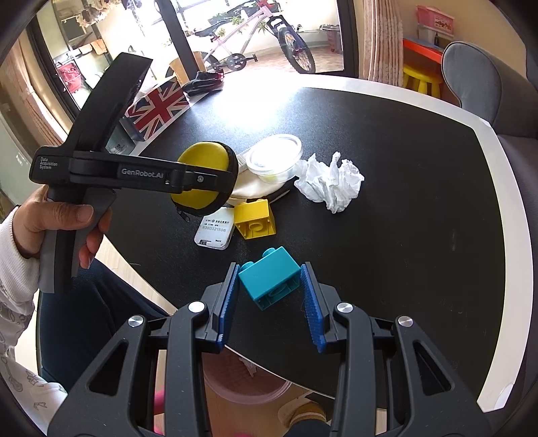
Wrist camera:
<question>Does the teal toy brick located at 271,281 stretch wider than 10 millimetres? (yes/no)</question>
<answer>yes</answer>
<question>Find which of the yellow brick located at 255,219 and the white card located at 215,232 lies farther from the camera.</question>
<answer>The white card.</answer>
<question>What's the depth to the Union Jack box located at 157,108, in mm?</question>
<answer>Somewhere near 397 millimetres.</answer>
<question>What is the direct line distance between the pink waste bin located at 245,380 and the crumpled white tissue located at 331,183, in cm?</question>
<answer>Around 54.3 centimetres, point to point.</answer>
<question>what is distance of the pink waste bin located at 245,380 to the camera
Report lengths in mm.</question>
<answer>About 426 millimetres from the camera.</answer>
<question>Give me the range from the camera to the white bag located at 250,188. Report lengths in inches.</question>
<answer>The depth is 8.3 inches.</answer>
